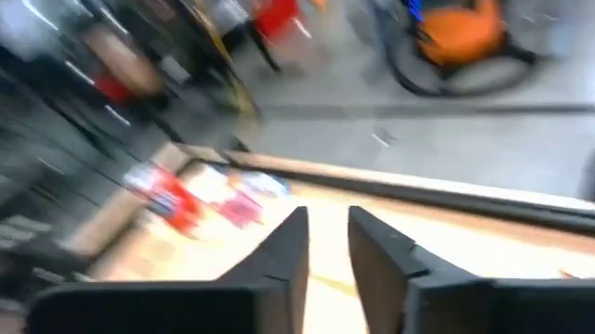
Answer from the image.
depth reading for the spot at (80, 18): 2.60 m.
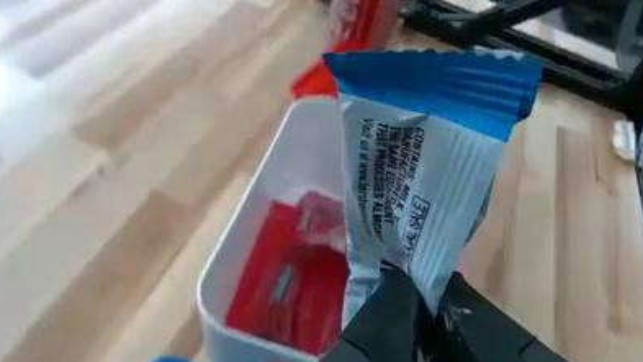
depth reading for the spot at (532, 259): 0.42 m.
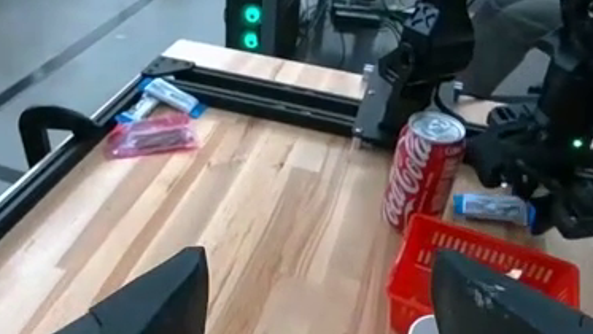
depth reading for the spot at (291, 177): 0.62 m.
